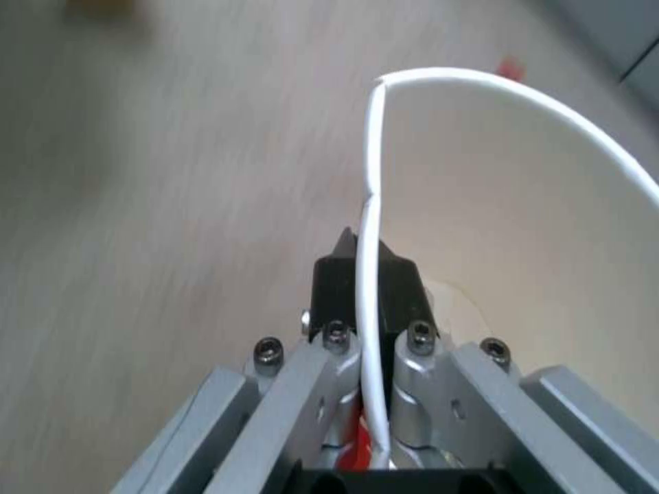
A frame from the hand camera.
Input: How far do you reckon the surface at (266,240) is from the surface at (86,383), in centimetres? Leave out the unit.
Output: 14.3
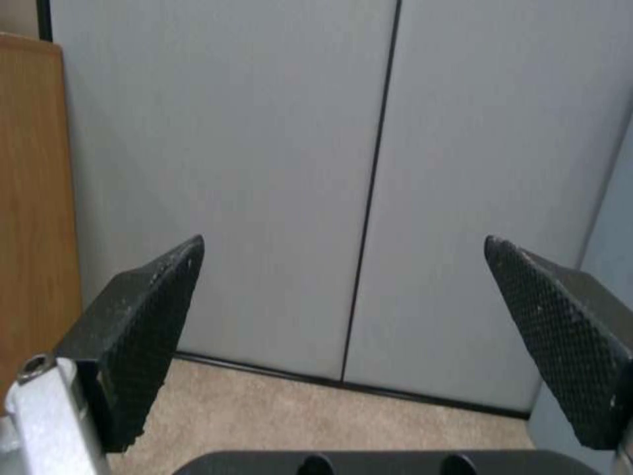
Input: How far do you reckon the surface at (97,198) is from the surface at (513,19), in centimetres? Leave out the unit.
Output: 78.4
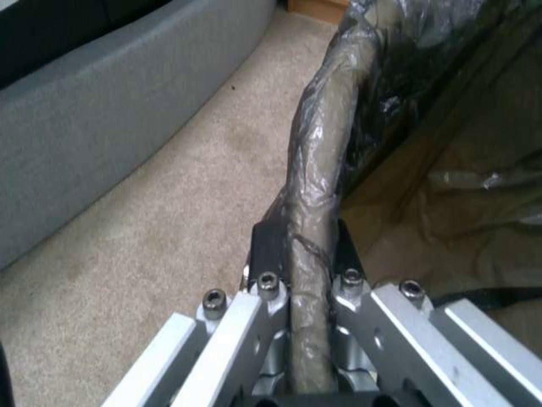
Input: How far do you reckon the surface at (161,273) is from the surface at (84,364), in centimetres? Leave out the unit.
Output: 13.7
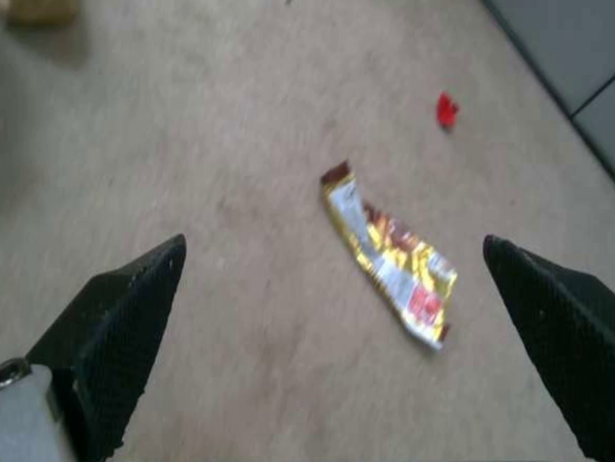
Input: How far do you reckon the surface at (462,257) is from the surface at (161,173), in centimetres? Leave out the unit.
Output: 42.4
